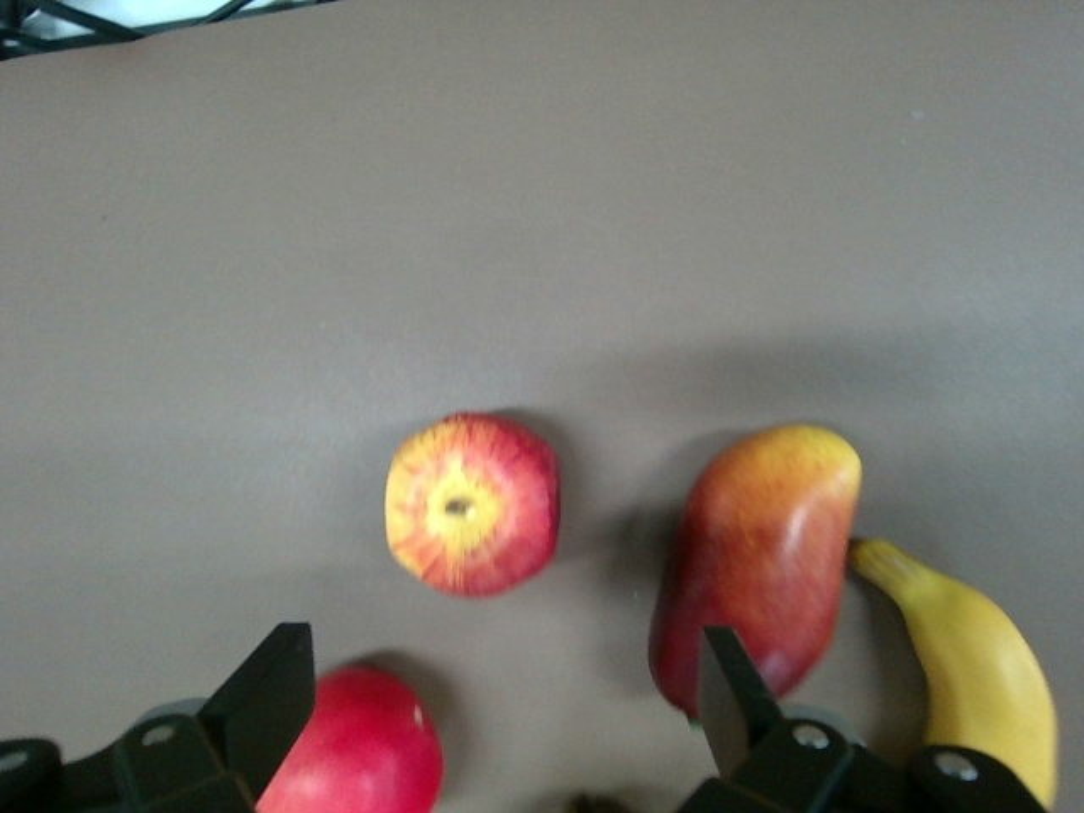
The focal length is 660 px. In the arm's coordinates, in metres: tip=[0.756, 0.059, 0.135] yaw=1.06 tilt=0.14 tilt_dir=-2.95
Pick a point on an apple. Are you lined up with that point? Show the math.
Apple: pixel (471, 498)
Where the gripper would land: (552, 558)
Offset right in the image ≈ -0.022 m
Offset up in the image ≈ 0.033 m
Image right, in the arm's axes = (cos(yaw), sin(yaw)) = (cos(1.06), sin(1.06)) = (0.489, 0.872)
Image up, in the arm's axes = (-sin(yaw), cos(yaw)) = (-0.872, 0.489)
Move = offset right · image right + offset up · image up = -0.022 · (0.489, 0.872) + 0.033 · (-0.872, 0.489) = (-0.040, -0.003) m
Target = tip + move = (0.756, 0.059) + (-0.040, -0.003) = (0.716, 0.056) m
Distance to move = √((-0.040)² + (-0.003)²) = 0.040 m
Lined up (within 0.02 m)? 0.040 ≥ 0.02, so no
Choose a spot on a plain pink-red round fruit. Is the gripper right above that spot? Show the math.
Plain pink-red round fruit: pixel (366, 754)
Where the gripper would land: (552, 558)
Offset right in the image ≈ -0.066 m
Offset up in the image ≈ -0.064 m
Image right, in the arm's axes = (cos(yaw), sin(yaw)) = (cos(1.06), sin(1.06)) = (0.489, 0.872)
Image up, in the arm's axes = (-sin(yaw), cos(yaw)) = (-0.872, 0.489)
Move = offset right · image right + offset up · image up = -0.066 · (0.489, 0.872) + (-0.064) · (-0.872, 0.489) = (0.024, -0.089) m
Target = tip + move = (0.756, 0.059) + (0.024, -0.089) = (0.780, -0.030) m
Distance to move = √(0.024² + (-0.089)²) = 0.092 m
Lined up (within 0.02 m)? 0.092 ≥ 0.02, so no
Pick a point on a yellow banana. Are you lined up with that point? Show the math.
Yellow banana: pixel (991, 703)
Where the gripper would land: (552, 558)
Offset right in the image ≈ 0.169 m
Offset up in the image ≈ -0.050 m
Image right, in the arm's axes = (cos(yaw), sin(yaw)) = (cos(1.06), sin(1.06)) = (0.489, 0.872)
Image up, in the arm's axes = (-sin(yaw), cos(yaw)) = (-0.872, 0.489)
Move = offset right · image right + offset up · image up = 0.169 · (0.489, 0.872) + (-0.050) · (-0.872, 0.489) = (0.126, 0.123) m
Target = tip + move = (0.756, 0.059) + (0.126, 0.123) = (0.882, 0.182) m
Distance to move = √(0.126² + 0.123²) = 0.176 m
Lined up (within 0.02 m)? 0.176 ≥ 0.02, so no
